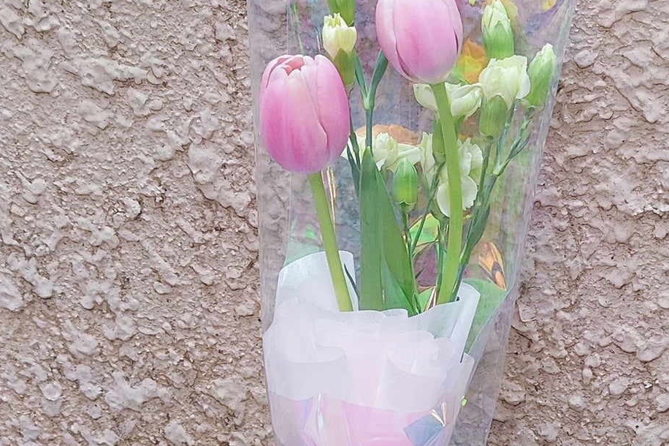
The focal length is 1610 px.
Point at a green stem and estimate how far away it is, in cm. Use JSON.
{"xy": [456, 197], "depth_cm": 72.8}
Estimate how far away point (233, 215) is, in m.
0.881
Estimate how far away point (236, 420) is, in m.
0.922
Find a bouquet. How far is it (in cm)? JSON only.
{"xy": [386, 335], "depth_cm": 72.3}
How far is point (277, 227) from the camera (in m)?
0.795
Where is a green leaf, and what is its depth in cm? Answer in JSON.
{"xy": [382, 246], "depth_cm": 74.4}
